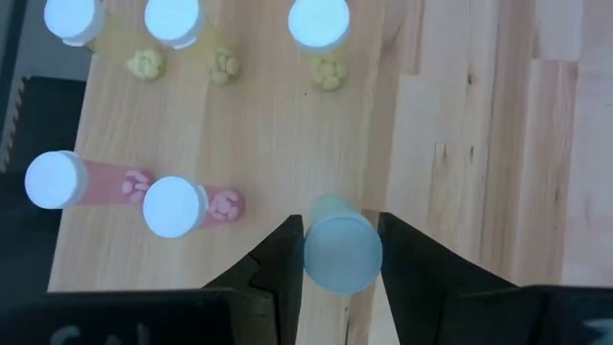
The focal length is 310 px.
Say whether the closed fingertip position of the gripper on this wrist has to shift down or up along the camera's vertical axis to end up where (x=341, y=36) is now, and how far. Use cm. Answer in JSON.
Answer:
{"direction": "up", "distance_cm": 7.8}

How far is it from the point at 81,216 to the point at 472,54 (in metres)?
0.379

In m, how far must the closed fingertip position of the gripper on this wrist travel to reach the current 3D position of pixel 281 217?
0.082

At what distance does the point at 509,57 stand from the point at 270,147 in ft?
0.937

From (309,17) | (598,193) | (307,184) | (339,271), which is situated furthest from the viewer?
(598,193)

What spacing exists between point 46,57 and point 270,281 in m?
1.836

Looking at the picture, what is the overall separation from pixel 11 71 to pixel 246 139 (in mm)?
1820

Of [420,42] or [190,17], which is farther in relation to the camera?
[420,42]

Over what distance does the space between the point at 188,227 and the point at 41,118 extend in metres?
1.679

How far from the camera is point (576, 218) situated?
0.299 metres

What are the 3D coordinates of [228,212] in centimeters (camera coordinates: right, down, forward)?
(-4.7, 2.1, 18.0)

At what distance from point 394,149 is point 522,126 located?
0.130 m

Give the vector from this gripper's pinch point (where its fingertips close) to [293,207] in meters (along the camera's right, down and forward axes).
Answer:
(-0.020, 0.000, 0.077)

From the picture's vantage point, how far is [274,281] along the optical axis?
0.206ft

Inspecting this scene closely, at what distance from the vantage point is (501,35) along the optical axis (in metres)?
0.323

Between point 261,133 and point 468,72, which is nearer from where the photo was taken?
point 261,133

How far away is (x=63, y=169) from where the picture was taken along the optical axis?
13.9 centimetres

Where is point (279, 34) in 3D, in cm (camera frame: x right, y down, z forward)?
(-1.9, -9.0, 19.7)

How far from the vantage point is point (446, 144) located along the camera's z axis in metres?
0.321

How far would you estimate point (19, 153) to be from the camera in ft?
4.412

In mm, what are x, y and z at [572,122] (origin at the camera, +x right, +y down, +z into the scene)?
(263, -54, 307)

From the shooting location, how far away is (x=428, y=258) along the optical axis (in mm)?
72

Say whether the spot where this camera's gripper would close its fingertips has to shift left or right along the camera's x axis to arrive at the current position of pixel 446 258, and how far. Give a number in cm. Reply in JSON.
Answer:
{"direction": "right", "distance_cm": 2.2}

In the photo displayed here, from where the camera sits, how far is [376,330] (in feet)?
1.028

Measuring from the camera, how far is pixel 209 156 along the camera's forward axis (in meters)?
0.196

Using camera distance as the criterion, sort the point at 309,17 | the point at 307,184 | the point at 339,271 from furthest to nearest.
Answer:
the point at 307,184
the point at 309,17
the point at 339,271

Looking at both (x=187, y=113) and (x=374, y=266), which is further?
(x=187, y=113)
